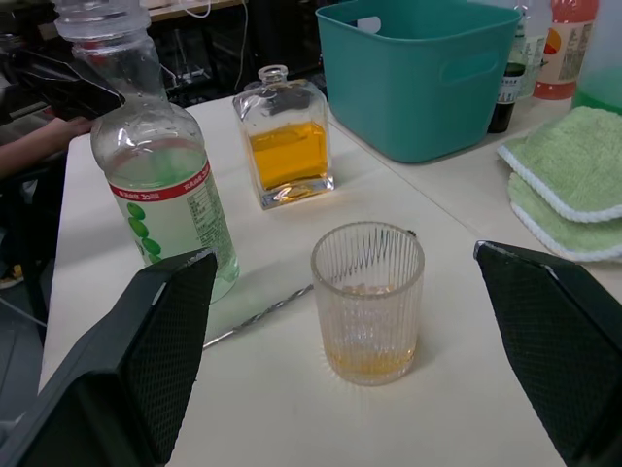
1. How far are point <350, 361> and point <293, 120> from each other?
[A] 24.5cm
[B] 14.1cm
[A] 24.5cm
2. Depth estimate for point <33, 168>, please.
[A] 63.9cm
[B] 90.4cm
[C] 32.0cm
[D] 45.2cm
[B] 90.4cm
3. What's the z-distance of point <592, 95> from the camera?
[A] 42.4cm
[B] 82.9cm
[A] 42.4cm
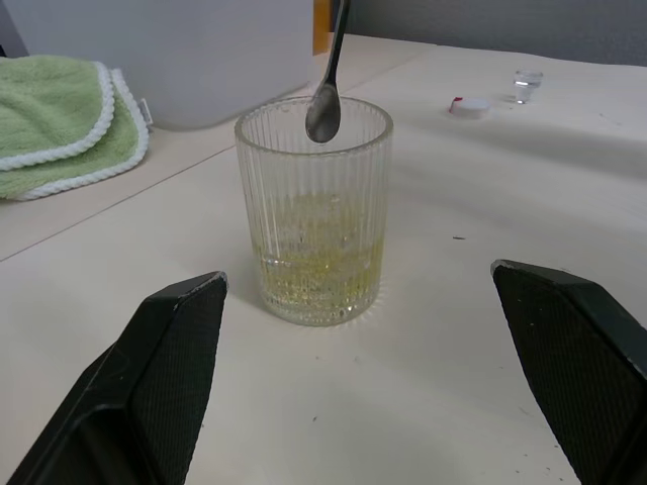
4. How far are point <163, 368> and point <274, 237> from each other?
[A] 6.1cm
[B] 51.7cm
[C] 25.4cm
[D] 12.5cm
[D] 12.5cm
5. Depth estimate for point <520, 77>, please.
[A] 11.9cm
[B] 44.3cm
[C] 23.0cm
[B] 44.3cm
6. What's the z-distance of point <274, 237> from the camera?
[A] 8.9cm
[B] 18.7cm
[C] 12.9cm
[B] 18.7cm
